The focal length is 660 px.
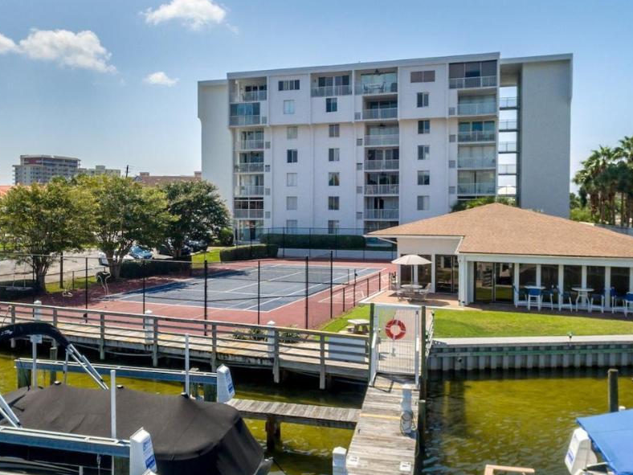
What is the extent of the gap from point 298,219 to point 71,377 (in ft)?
162

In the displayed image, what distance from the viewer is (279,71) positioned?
6775cm

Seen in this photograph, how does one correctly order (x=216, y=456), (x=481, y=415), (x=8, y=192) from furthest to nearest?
(x=8, y=192)
(x=481, y=415)
(x=216, y=456)

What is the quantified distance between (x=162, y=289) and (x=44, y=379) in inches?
757

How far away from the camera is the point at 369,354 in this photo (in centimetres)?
1825

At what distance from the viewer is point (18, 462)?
34.2 feet

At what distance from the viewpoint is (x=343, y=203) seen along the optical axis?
67.8 meters

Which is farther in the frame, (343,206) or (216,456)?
(343,206)

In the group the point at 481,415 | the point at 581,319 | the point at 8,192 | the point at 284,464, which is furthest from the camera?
the point at 8,192

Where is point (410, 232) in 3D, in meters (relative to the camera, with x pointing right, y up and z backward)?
(4.92, 0.24, -35.17)

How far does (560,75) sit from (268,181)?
30.7 metres

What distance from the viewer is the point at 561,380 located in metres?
22.0

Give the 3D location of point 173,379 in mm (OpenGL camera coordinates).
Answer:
(-3071, -3062, -13840)

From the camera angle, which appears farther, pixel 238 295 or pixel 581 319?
pixel 238 295

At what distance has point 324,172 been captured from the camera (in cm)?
6831

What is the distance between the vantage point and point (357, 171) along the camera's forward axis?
67.6m

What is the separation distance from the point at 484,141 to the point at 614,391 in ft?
171

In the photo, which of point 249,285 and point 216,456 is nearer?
point 216,456

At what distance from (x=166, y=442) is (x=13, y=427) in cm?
248

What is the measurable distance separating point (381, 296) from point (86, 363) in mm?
22708

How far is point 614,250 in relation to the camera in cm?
2997

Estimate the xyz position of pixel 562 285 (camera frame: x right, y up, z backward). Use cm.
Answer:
(1096, -218, -3045)

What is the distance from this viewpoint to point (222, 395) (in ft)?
44.0
